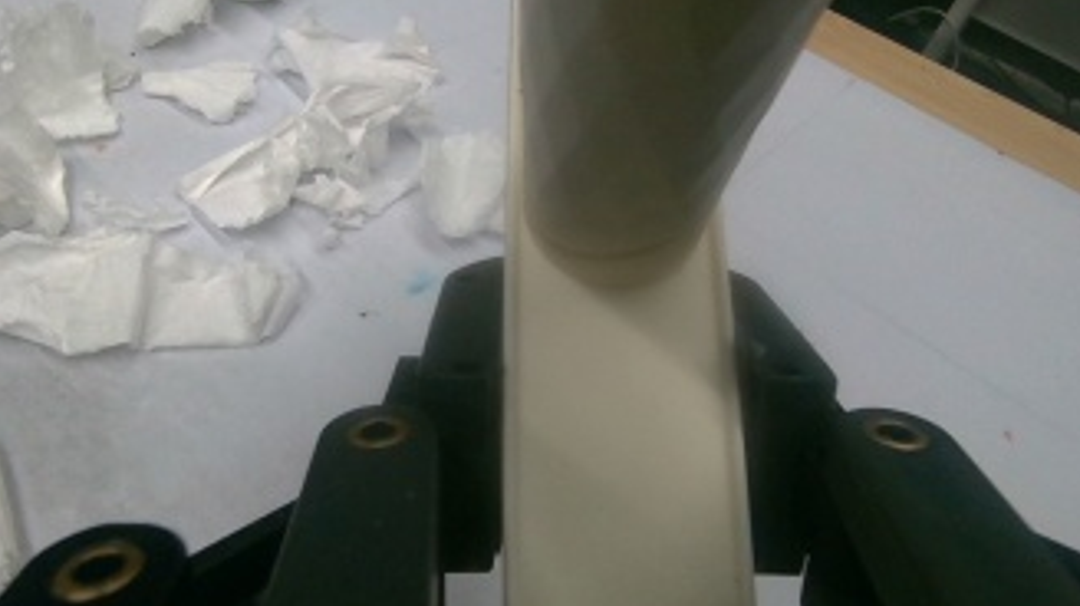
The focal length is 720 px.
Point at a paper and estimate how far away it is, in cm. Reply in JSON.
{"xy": [215, 90], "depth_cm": 30.1}
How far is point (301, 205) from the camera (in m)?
0.267
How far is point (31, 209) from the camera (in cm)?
24.9
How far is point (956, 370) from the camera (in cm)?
26.0
